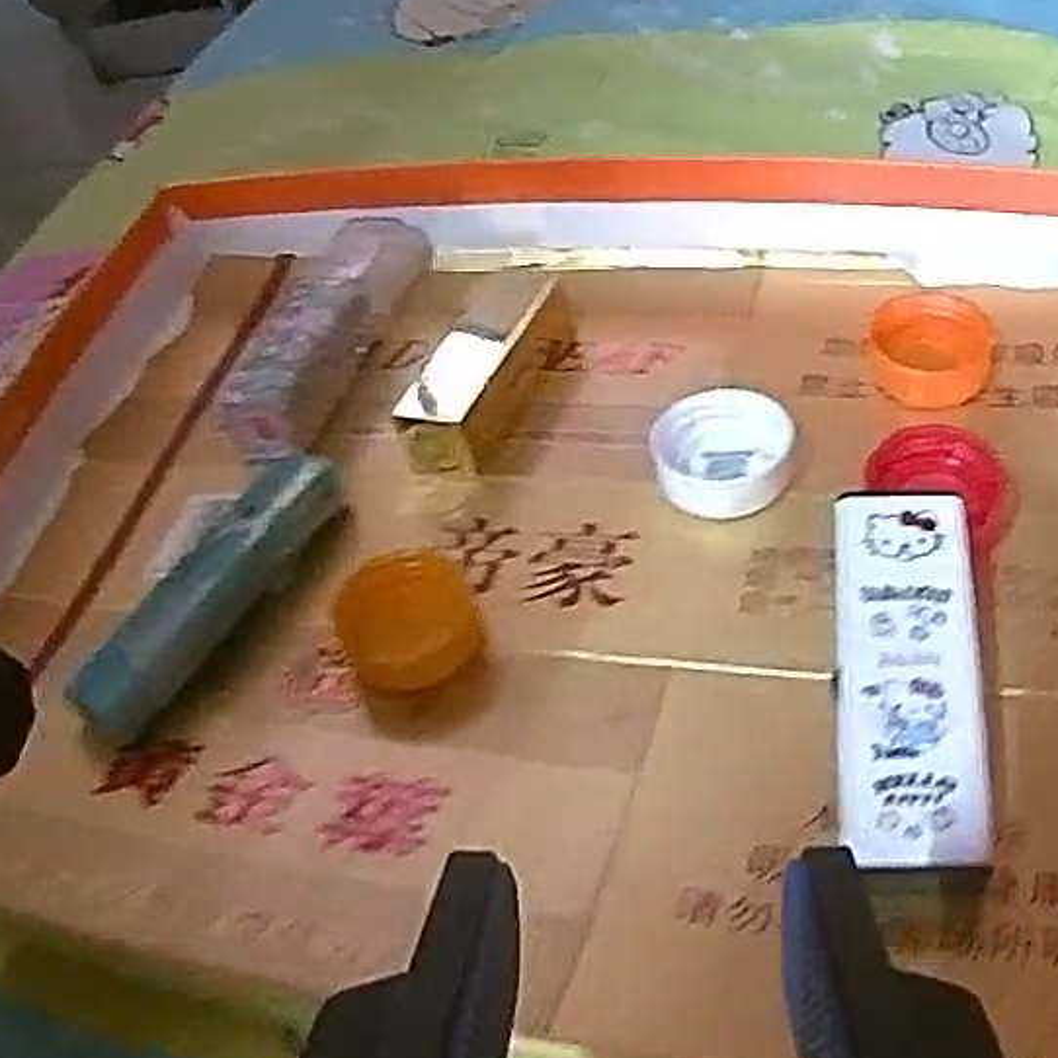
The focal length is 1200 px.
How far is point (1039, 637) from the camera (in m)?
0.230
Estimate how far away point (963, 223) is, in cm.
29.5
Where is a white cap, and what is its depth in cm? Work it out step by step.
Position in the image: (725, 453)
Edges: (651, 454), (795, 454)
Size in the image = 795 - 651 = 144 px
True size ≈ 3.1 cm
Distance = focal length × true size / size in the image = 1200 × 3.1 / 144 = 25.8 cm
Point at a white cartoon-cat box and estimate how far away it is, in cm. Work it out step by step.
Position in the image: (908, 680)
Edges: (836, 710), (990, 707)
Size in the image = √((990 - 836)² + (710 - 707)²) = 154 px
True size ≈ 2.7 cm
Distance = focal length × true size / size in the image = 1200 × 2.7 / 154 = 21.0 cm
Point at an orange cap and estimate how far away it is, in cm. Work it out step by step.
Position in the image: (406, 621)
Edges: (346, 651), (470, 589)
Size in the image = √((470 - 346)² + (651 - 589)²) = 139 px
True size ≈ 2.9 cm
Distance = focal length × true size / size in the image = 1200 × 2.9 / 139 = 25.0 cm
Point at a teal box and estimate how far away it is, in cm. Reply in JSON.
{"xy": [211, 611], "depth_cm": 24.8}
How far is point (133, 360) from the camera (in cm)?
33.1
